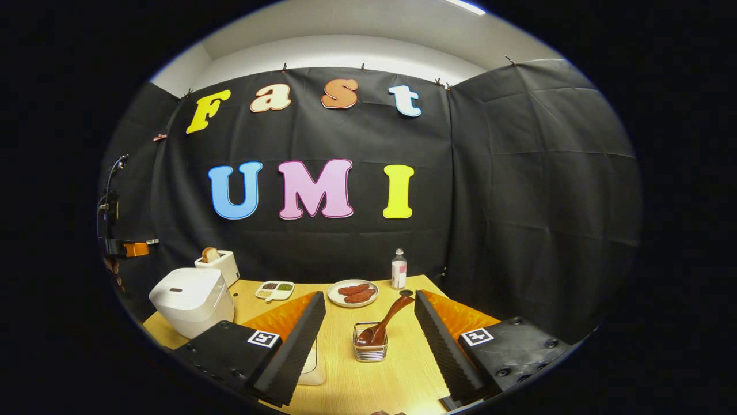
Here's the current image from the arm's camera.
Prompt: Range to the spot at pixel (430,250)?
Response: 103.1 cm

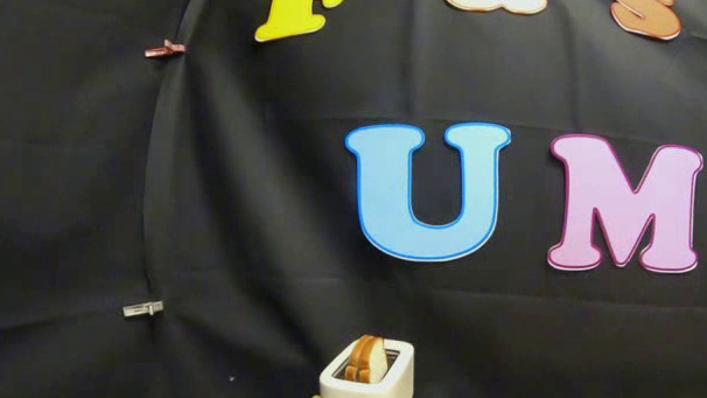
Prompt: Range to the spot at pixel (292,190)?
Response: 80.8 cm

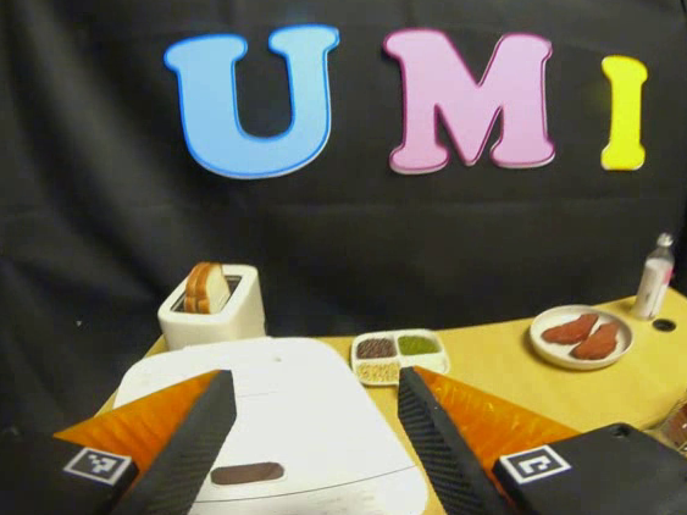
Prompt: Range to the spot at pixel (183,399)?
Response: 12.6 cm

